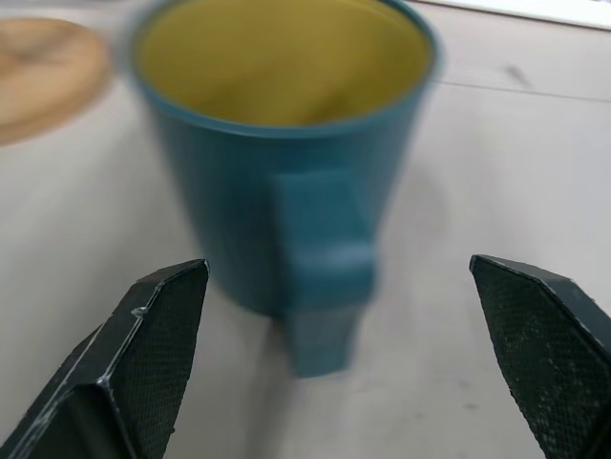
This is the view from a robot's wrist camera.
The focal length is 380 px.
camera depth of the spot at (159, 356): 7.0 centimetres
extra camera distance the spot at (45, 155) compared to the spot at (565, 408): 12.0 centimetres
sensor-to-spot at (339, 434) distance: 10.9 centimetres
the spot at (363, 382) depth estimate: 11.7 centimetres
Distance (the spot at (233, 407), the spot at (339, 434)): 3.2 centimetres
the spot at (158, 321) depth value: 7.1 centimetres
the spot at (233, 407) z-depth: 11.2 centimetres
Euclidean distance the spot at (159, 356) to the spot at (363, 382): 7.0 centimetres
